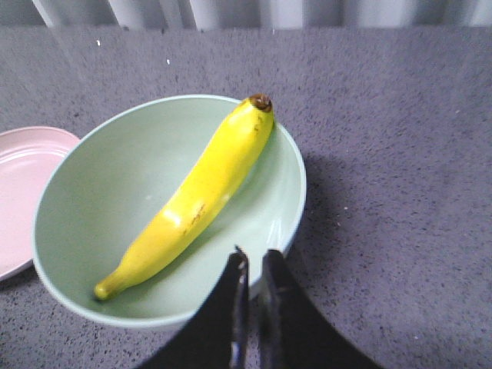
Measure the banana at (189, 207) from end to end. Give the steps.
Real size ≈ 17.8 cm
Edges: (127, 288), (270, 102)
Apparent size = √((270 - 127)² + (288 - 102)²) = 235 px
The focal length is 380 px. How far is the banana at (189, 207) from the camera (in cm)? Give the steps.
Distance from the camera = focal length · real size / apparent size = 380 · 17.8 / 235 = 28.8 cm
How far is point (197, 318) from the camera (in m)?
0.079
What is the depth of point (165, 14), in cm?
59.4
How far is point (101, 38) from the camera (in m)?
0.615
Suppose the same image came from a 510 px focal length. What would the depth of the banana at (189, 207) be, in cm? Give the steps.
Distance from the camera = focal length · real size / apparent size = 510 · 17.8 / 235 = 38.6 cm
